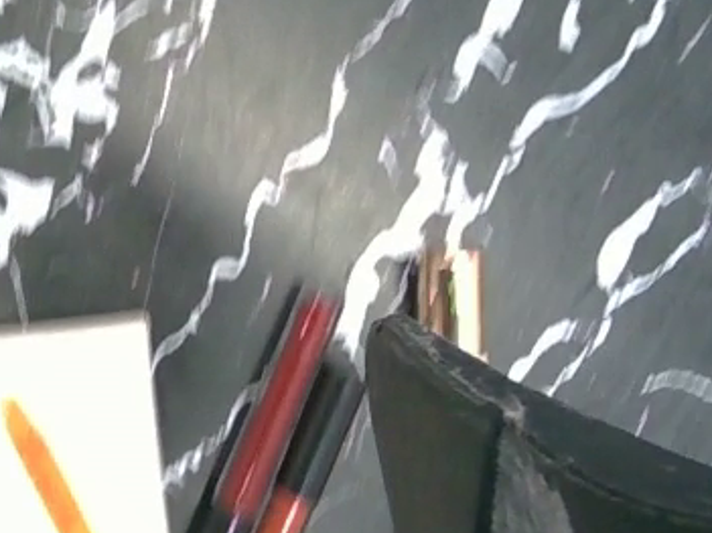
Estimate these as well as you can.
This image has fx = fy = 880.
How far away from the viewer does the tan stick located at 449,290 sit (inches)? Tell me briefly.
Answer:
Measured from the camera, the tan stick located at 449,290 is 10 in away.
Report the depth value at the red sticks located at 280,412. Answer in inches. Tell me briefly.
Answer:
The red sticks located at 280,412 lies at roughly 10 in from the camera.
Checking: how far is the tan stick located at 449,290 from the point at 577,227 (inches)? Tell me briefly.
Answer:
Between the tan stick located at 449,290 and the point at 577,227, the distance is 2 in.
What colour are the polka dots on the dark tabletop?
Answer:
No polka dots; it has white marble-like veins
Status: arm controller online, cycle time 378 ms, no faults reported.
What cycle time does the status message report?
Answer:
378 ms
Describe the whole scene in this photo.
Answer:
A dark surface with white marble-like veins fills most of the view. Several pen-like objects, including red and black ones, lie near the bottom, with a few tan and brown sticks partly hidden behind a dark gripper part. At the lower left is a white, flat-looking object with an orange streak on it.
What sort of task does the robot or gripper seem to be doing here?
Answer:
Probably picking up or sorting pens
